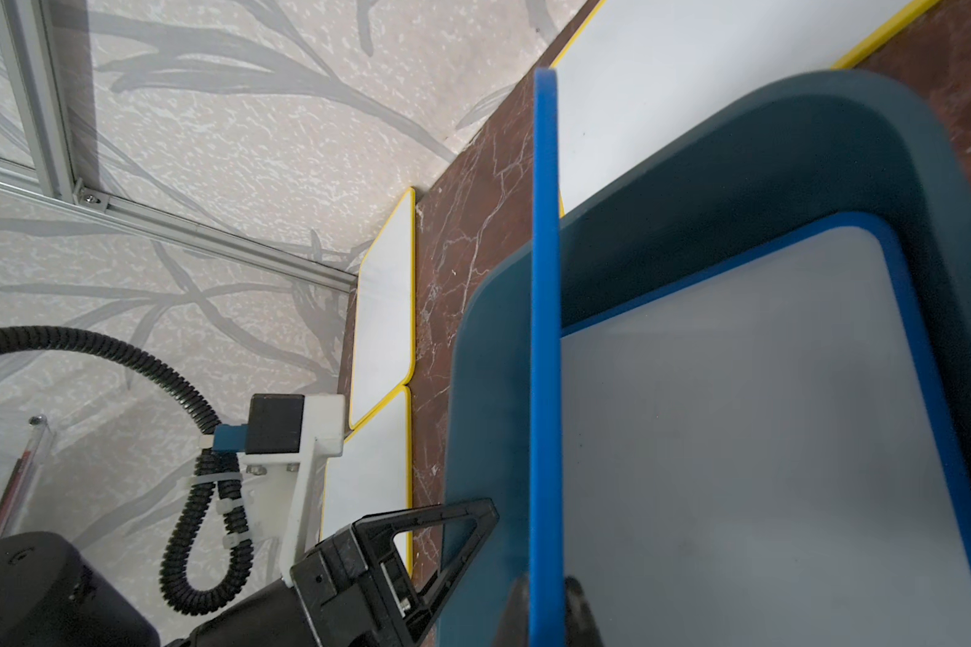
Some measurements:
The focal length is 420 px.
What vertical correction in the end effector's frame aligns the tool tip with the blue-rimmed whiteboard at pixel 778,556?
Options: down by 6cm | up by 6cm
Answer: down by 6cm
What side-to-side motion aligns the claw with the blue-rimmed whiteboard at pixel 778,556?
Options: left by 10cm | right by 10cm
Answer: right by 10cm
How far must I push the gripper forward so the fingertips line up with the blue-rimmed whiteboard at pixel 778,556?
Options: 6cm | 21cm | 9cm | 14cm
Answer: 6cm
